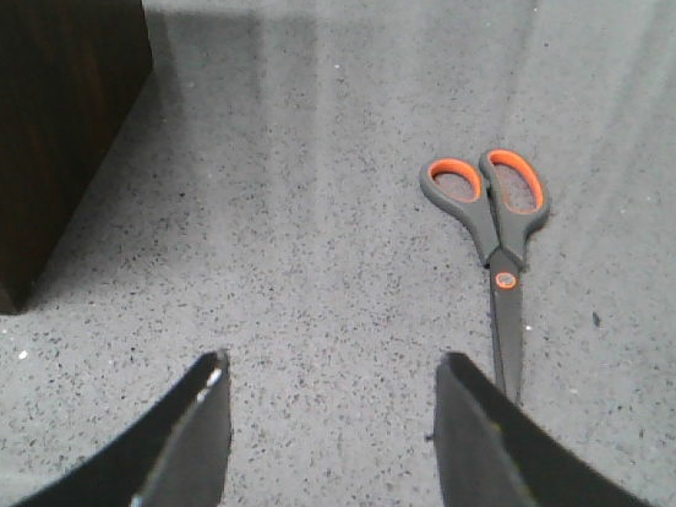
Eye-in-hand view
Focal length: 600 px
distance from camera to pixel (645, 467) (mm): 265
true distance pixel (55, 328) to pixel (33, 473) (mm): 74
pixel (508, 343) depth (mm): 299
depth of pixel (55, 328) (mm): 303
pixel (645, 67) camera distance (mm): 508
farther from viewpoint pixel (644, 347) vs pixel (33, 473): pixel (644, 347)
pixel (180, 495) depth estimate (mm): 84
